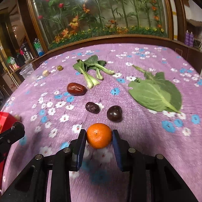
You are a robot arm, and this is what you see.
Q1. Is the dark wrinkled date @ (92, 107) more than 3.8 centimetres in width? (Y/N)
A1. N

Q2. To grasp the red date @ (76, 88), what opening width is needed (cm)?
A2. 2.9 centimetres

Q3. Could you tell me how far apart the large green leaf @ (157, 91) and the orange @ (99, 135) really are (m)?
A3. 0.143 metres

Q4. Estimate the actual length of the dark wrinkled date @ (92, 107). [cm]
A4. 2.9 centimetres

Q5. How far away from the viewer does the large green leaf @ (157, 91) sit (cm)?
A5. 16.2 centimetres

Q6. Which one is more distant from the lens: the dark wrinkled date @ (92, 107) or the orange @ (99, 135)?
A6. The dark wrinkled date

